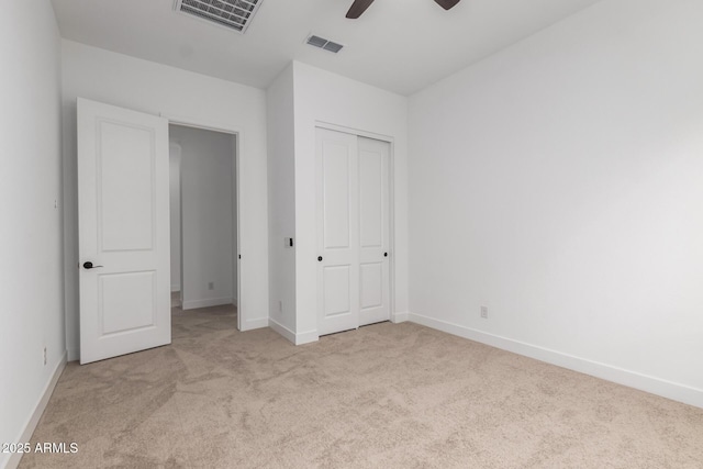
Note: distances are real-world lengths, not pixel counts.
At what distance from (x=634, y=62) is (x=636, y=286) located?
1621 millimetres

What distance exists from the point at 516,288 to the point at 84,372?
3781mm

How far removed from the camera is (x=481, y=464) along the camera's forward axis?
1.64m

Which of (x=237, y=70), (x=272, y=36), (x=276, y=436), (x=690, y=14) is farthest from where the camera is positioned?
(x=237, y=70)

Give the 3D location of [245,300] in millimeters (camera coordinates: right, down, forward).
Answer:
(-1234, 767, 3941)

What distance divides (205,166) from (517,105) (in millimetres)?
4366

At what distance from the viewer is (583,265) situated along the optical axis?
2.73 meters

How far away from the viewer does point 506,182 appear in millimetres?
3242

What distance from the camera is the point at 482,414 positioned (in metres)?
2.08

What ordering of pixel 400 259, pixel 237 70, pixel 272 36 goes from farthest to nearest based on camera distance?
pixel 400 259
pixel 237 70
pixel 272 36

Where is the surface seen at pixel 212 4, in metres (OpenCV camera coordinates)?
(-1.10, -1.81, 2.67)

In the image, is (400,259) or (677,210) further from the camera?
(400,259)

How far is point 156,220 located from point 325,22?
7.91 feet

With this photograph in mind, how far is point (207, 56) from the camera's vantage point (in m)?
3.37

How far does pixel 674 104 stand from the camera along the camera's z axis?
2.28 meters

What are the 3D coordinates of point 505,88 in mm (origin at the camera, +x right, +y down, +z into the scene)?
(1478, -1399, 3242)

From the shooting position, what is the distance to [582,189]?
2.72 m

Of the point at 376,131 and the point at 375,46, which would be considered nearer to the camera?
the point at 375,46

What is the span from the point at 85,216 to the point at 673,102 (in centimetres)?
460

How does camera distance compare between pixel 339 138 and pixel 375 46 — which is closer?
pixel 375 46

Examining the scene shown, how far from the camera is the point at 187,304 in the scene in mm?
5047

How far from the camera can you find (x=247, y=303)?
3.95 m

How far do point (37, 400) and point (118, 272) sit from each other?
1.27 metres
